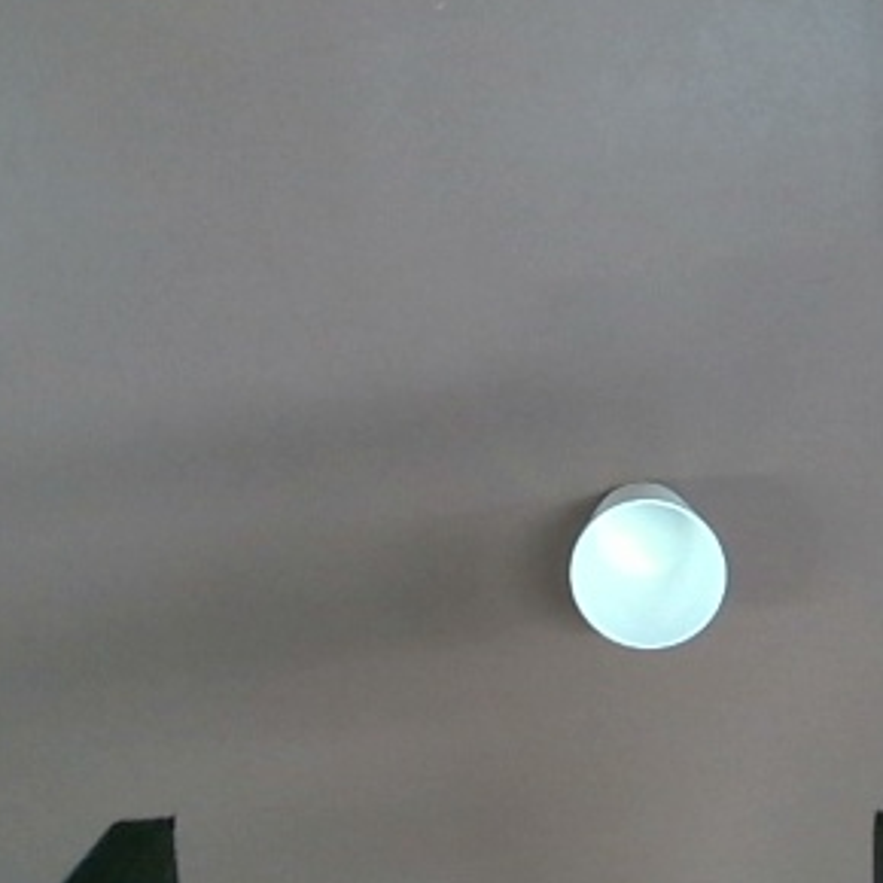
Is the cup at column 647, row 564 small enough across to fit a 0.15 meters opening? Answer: Yes.
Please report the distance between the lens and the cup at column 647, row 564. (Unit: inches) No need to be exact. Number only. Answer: 23
